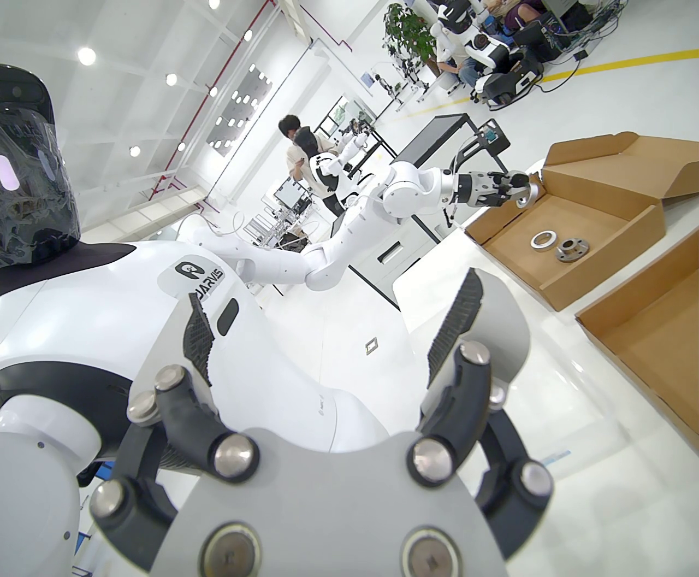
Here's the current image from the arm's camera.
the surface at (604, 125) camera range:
153 centimeters.
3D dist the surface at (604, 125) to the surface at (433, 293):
202 centimeters.
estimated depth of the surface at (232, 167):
544 centimeters.
